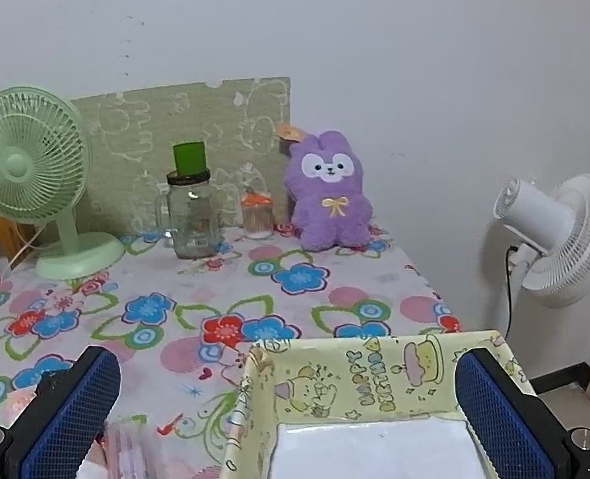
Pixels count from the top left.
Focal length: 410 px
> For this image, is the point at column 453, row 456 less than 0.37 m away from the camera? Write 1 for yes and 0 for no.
1
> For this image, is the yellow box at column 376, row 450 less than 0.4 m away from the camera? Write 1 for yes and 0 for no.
1
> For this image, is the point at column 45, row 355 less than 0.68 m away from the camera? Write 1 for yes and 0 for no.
1
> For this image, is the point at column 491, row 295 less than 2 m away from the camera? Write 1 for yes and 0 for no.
1
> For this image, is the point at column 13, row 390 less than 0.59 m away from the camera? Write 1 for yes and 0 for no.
1
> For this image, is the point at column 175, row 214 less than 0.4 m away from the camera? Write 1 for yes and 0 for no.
0
